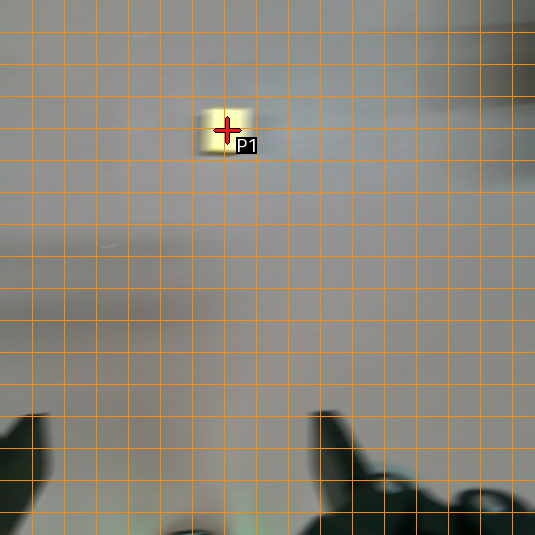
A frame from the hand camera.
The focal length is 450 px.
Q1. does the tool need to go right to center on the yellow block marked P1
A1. Yes.

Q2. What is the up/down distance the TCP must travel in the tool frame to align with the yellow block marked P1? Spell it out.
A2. Seventeen centimetres up.

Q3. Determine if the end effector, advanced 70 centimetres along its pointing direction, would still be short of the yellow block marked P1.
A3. No.

